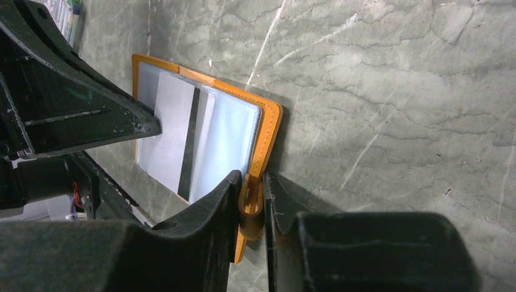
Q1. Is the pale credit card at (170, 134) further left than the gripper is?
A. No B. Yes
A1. B.

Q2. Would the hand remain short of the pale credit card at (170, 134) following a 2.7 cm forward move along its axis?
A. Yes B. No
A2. A.

